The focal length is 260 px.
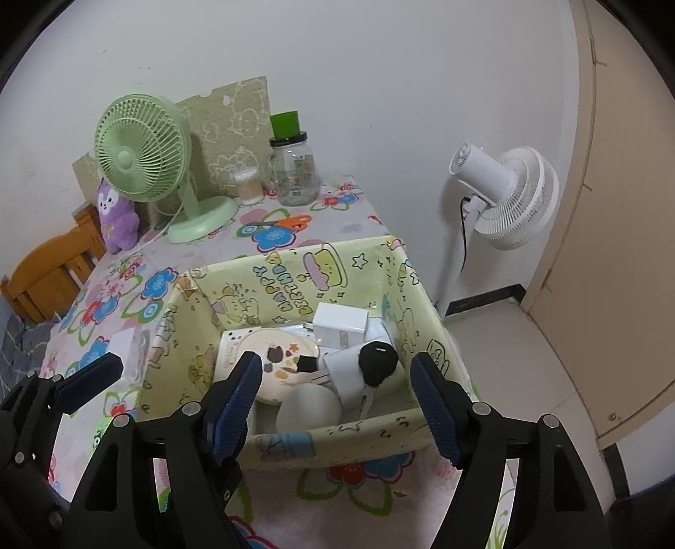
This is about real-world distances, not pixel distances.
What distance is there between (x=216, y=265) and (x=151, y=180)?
11.31 inches

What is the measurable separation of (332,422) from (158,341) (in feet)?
0.464

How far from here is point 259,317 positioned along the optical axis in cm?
24.8

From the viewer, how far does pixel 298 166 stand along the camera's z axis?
441 millimetres

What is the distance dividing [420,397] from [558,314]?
4.090 ft

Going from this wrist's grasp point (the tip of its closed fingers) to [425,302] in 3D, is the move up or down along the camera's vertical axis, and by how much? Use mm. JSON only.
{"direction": "up", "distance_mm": 28}

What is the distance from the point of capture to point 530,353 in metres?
0.935

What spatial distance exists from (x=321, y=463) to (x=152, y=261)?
489 mm

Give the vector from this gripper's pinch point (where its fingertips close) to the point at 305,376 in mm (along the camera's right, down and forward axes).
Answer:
(-27, 38, 86)

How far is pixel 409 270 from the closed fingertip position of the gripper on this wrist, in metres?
0.090

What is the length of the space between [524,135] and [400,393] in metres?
0.888

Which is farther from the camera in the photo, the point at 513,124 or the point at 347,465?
the point at 513,124

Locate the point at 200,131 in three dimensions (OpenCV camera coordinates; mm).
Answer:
(-313, -367, 460)

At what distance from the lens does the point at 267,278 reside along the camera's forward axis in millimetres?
220

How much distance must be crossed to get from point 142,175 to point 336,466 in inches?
19.00

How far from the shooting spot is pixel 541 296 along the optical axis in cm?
95.7

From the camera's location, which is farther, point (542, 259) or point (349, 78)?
point (542, 259)

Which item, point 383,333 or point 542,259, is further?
point 542,259

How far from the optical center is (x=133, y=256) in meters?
0.458

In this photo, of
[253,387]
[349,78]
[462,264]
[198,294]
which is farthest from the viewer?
[462,264]

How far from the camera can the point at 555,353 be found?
0.898 meters

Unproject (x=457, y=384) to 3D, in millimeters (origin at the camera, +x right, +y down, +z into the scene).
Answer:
(46, 36, 85)

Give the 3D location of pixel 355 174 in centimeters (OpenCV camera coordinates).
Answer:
(5.0, -29.3, 61.6)

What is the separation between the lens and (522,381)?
853mm

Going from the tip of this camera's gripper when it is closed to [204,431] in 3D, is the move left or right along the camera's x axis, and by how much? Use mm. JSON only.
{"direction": "left", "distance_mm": 43}

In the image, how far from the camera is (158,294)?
349 mm

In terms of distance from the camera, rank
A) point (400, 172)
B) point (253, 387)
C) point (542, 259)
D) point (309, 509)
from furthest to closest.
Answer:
point (542, 259) → point (400, 172) → point (309, 509) → point (253, 387)
